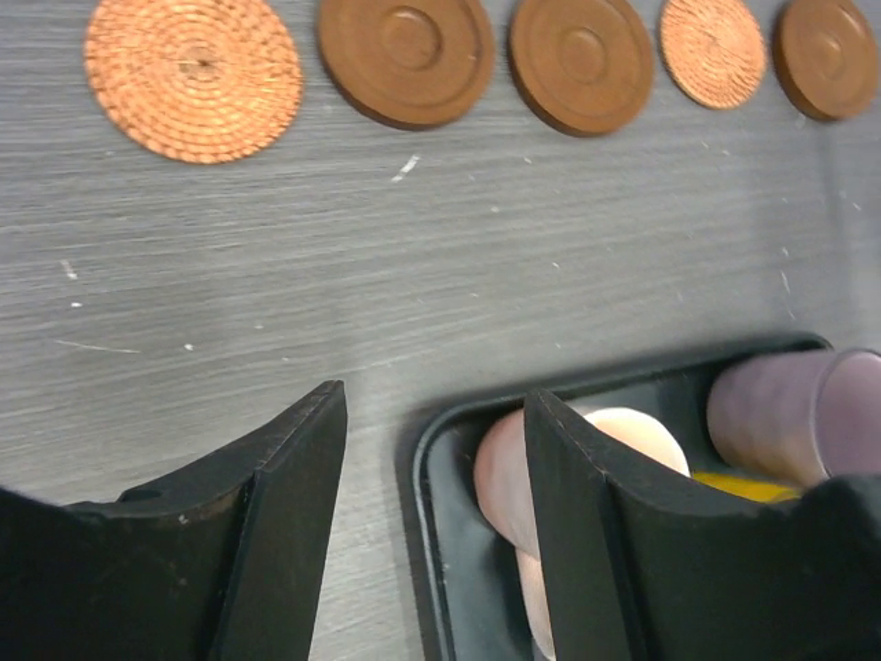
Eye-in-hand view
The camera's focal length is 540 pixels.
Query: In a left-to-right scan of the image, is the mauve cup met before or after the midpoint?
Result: After.
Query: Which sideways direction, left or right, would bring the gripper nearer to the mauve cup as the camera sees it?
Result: Right.
